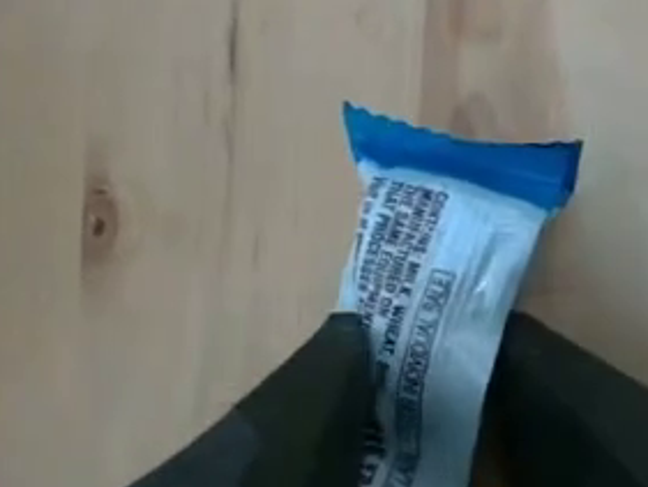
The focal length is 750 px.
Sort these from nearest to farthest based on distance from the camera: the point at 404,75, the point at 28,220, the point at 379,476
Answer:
the point at 379,476 → the point at 404,75 → the point at 28,220

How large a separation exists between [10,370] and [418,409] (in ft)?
0.253

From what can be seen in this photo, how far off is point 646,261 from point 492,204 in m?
0.025

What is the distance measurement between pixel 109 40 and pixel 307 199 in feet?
0.169

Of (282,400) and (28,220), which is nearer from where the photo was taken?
(282,400)

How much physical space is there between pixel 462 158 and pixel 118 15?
78 millimetres

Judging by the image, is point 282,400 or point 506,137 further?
point 506,137

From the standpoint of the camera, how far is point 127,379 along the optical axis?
12.4 cm

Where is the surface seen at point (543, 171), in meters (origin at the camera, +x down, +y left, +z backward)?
(-0.009, -0.027, -0.089)

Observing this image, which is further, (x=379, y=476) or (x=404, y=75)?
(x=404, y=75)

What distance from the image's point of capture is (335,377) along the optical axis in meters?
0.083

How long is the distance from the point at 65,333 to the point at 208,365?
28 millimetres

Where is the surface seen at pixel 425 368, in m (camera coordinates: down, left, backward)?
(0.015, -0.013, -0.092)

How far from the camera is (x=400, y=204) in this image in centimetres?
9.4

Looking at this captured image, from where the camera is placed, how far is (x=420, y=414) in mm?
92

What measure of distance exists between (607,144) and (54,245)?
0.094 metres

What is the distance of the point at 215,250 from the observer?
0.122m

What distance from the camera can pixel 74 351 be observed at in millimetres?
129

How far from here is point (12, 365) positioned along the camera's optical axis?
133mm

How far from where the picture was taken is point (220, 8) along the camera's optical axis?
0.130 metres

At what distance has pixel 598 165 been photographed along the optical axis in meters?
0.103

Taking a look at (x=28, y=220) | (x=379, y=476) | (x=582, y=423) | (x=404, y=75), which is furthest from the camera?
(x=28, y=220)

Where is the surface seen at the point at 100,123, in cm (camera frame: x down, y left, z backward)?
(-2.2, 4.0, -13.5)
